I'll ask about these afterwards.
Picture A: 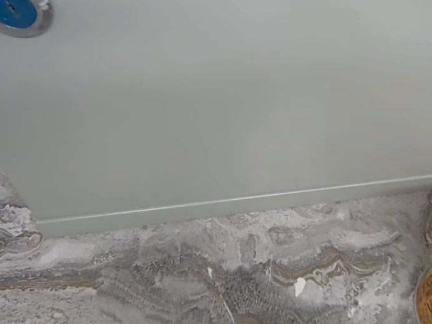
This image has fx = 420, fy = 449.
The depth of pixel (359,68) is 22 centimeters.
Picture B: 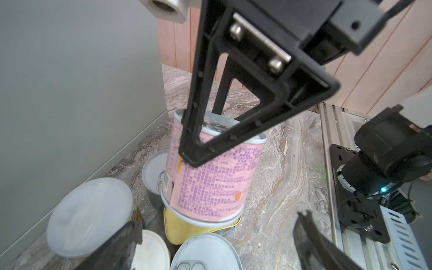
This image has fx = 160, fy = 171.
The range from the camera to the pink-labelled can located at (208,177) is 10 centimeters.
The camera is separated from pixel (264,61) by 7 centimeters.
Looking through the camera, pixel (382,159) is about 24 centimeters away.
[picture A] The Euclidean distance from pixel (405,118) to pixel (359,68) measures 6 centimeters.
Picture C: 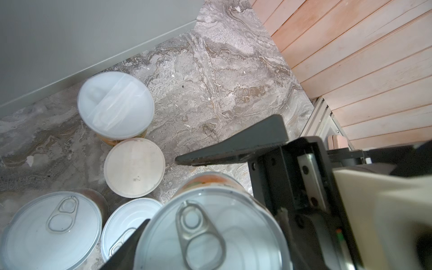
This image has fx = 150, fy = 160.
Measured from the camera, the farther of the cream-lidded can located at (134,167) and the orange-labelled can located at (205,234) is the cream-lidded can.
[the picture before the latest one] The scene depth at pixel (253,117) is 8 centimeters.
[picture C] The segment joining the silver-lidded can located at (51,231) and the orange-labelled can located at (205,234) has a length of 18 centimeters.
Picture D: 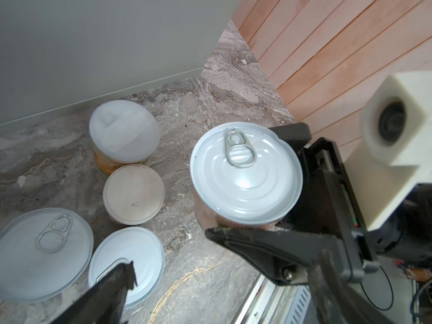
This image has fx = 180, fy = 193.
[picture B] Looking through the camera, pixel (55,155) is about 20 centimeters away.
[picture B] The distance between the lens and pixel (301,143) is 40 centimeters.
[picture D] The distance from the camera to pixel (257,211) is 11 centimeters.
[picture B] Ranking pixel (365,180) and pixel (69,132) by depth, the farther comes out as pixel (365,180).
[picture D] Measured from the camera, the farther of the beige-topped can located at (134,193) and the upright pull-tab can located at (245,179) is the beige-topped can.
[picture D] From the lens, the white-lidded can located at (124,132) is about 21 centimeters away.
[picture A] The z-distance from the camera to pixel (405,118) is 25 centimeters.
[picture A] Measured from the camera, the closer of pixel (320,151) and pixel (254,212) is pixel (320,151).
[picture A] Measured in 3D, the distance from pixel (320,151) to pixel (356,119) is 3 centimeters.
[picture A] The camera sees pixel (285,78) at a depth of 22 centimeters.
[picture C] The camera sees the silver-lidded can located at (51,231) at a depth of 15 centimeters.
